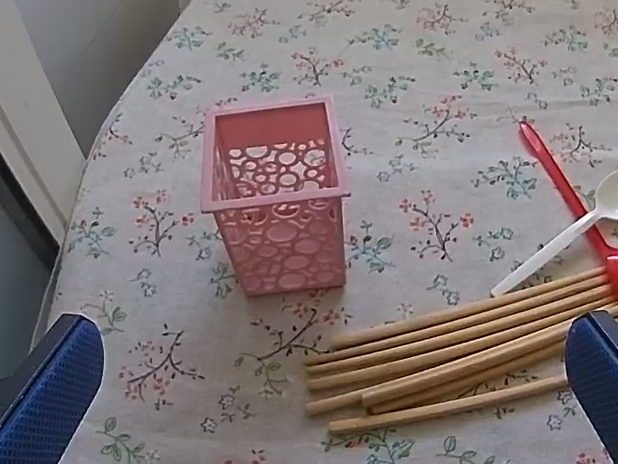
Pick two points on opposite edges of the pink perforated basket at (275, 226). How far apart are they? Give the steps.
Physical size ≈ 11.9 cm
Opposite edges: (265, 104), (284, 292)
Apparent size = √((284 - 265)² + (292 - 104)²) = 189 px
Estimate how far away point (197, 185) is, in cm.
42.6
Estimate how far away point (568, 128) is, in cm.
45.6
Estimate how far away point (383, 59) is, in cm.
53.1
